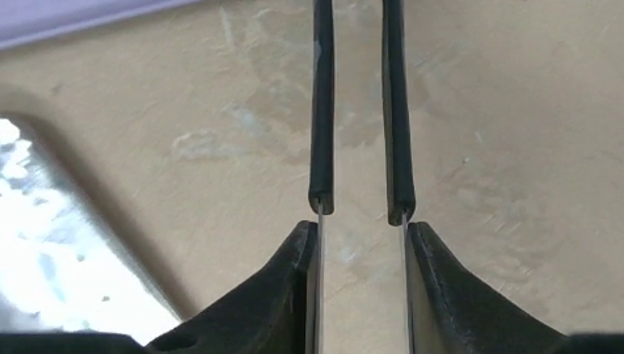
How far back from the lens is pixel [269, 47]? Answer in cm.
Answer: 24.9 cm, roughly.
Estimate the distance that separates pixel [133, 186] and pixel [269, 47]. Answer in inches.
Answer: That's roughly 3.3 in.
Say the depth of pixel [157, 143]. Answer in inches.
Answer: Depth: 10.0 in.
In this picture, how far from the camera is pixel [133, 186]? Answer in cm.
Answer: The camera is 25.8 cm from pixel [133, 186].
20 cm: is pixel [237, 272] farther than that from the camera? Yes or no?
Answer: Yes
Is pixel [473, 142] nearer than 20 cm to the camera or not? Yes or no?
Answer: No
